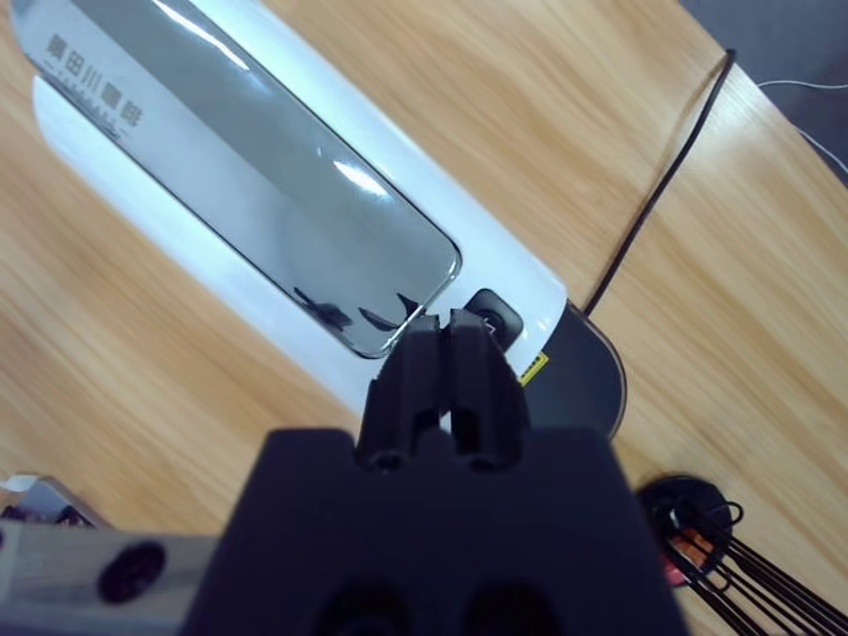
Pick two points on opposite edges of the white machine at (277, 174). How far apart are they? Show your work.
Real size ≈ 9.0 cm
Opposite edges: (190, 272), (356, 88)
Apparent size = √((356 − 190)² + (272 − 88)²) = 248 px
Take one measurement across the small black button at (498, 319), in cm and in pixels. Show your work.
Real size ≈ 2.0 cm
Opposite edges: (474, 295), (516, 337)
Apparent size = √((516 − 474)² + (337 − 295)²) = 59 px
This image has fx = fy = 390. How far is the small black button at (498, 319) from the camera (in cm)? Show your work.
Depth = focal length × real size / apparent size = 390 × 2.0 / 59 = 13.2 cm
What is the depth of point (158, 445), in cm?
34.3
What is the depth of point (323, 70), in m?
0.137
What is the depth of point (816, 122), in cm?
112.7
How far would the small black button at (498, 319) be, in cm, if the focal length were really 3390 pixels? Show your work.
Depth = focal length × real size / apparent size = 3390 × 2.0 / 59 = 114.9 cm
